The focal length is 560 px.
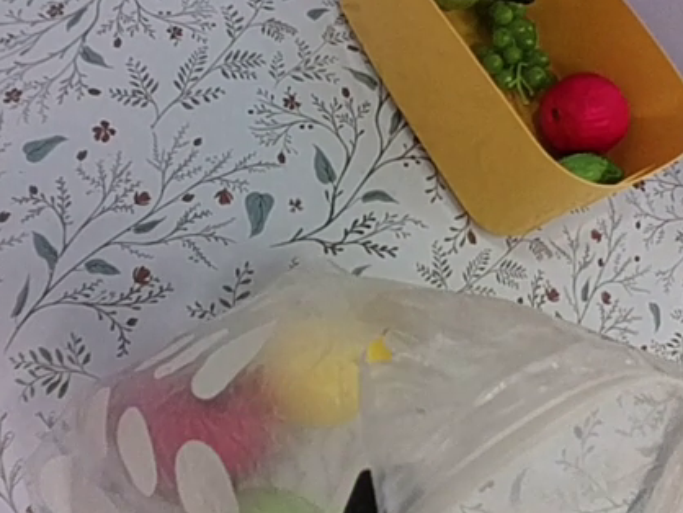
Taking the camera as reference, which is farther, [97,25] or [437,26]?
[97,25]

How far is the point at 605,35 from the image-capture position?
1.417 feet

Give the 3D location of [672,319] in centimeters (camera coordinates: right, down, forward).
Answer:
(29.5, 6.2, 43.8)

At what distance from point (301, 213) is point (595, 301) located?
247 millimetres

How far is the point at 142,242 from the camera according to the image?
13.51 inches

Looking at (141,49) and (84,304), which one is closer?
(84,304)

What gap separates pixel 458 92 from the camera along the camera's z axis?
347 mm

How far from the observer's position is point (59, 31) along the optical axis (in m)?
0.380

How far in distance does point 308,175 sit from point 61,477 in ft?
0.846

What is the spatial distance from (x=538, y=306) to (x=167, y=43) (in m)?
0.353

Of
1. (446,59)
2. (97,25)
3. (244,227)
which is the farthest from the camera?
(97,25)

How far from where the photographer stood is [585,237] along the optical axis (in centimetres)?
44.3

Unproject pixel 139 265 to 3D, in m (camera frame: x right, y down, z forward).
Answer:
(-0.127, 0.007, 0.338)

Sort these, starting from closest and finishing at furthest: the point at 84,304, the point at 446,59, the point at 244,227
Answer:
the point at 84,304 < the point at 446,59 < the point at 244,227

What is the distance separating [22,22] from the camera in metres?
0.374

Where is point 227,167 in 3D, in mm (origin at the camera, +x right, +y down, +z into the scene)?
(-79, -61, 379)

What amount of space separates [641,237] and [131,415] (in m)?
0.442

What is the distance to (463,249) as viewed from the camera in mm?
405

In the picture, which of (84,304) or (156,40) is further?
(156,40)

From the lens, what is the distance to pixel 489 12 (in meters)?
0.471

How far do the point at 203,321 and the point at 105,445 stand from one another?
97mm

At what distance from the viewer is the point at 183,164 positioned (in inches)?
14.58

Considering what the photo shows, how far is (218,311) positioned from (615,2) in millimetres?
412
